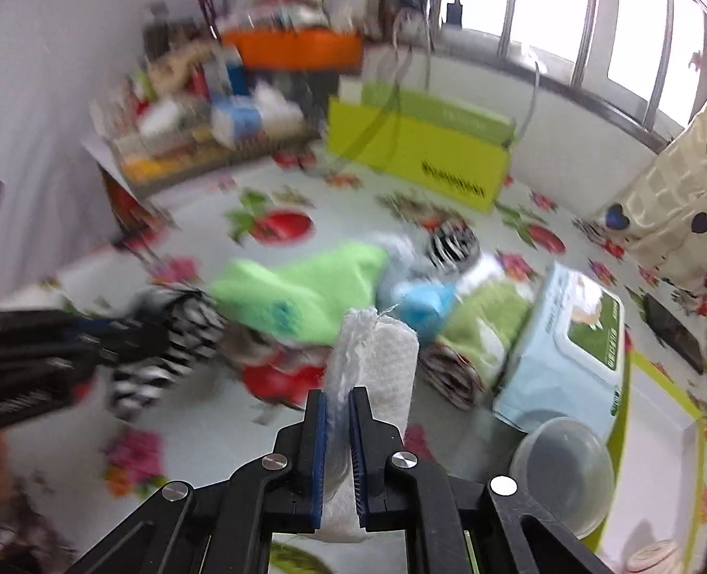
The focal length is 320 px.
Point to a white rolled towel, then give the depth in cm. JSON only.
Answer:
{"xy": [376, 353], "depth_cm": 13.2}

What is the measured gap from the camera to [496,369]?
199mm

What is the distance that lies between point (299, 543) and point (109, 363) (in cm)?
13.7

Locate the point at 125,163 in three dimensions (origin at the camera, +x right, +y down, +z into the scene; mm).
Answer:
(-405, -237, 444)

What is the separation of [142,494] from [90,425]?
0.068 metres

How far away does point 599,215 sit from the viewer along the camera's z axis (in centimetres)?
43.0

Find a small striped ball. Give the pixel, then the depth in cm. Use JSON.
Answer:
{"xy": [453, 246], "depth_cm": 29.9}

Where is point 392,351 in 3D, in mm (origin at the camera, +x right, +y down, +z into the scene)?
(17, 28, 135)

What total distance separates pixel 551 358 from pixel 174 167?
46.8 cm

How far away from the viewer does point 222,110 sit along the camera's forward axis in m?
0.449

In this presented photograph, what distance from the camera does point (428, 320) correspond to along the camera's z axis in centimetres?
19.3

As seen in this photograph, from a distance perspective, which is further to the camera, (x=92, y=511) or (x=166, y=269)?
(x=166, y=269)

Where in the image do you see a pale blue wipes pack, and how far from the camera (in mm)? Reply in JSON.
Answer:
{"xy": [568, 347], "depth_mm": 172}

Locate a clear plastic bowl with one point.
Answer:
(563, 467)

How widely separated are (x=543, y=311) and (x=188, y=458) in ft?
0.840

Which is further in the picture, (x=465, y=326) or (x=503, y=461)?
(x=465, y=326)

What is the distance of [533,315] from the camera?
0.697 feet

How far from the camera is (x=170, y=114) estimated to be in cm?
51.7

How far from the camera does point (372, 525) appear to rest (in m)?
0.061

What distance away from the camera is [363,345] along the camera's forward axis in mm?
131

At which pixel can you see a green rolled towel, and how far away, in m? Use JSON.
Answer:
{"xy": [484, 316], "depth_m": 0.221}

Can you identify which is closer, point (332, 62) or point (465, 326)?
point (465, 326)

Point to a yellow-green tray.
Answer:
(668,431)
